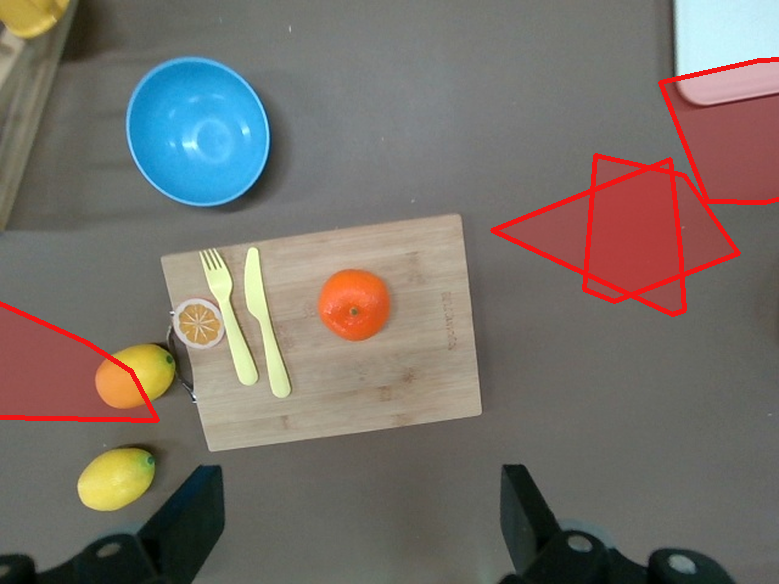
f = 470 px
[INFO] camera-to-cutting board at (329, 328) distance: 48.2 cm
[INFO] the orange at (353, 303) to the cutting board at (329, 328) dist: 3.8 cm
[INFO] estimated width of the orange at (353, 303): 7.3 cm
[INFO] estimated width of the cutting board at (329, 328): 32.5 cm
